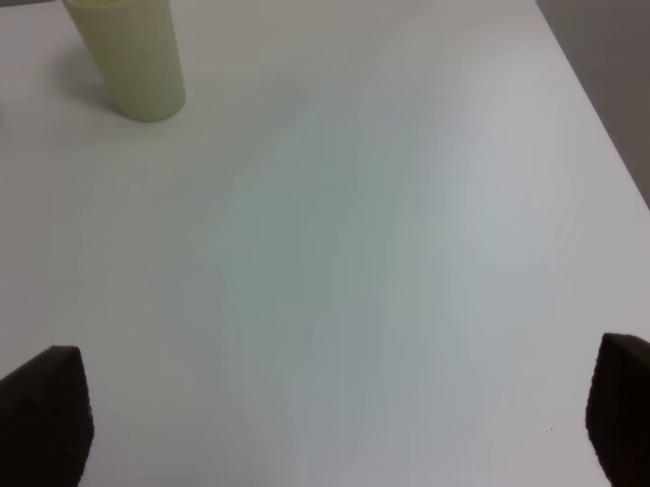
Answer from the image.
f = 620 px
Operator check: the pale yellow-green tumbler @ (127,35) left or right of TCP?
For the pale yellow-green tumbler @ (127,35), it's left.
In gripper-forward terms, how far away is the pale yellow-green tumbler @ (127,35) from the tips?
It's 0.349 m.
